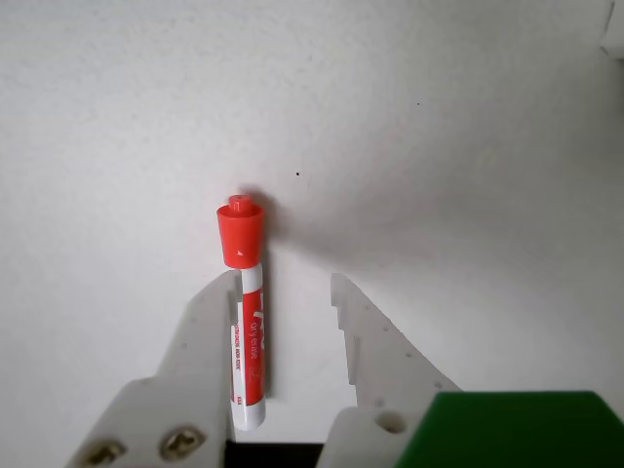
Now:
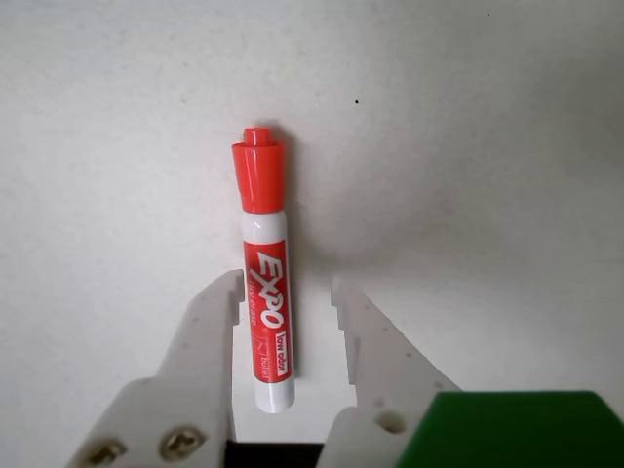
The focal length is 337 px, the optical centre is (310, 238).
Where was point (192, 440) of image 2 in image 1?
on the gripper
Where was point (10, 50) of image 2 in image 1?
out of view
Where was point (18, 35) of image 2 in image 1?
out of view
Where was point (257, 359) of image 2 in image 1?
hidden
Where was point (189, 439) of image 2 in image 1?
on the gripper
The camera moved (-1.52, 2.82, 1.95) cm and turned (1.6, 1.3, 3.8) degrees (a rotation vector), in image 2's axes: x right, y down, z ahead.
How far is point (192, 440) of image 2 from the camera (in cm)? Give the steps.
Match in image 1: it moves with the camera, so can't triangulate
Depth ≈ 6.2 cm
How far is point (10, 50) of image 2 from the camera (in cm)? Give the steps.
Match in image 1: out of view, so can't triangulate
Depth ≈ 11.1 cm
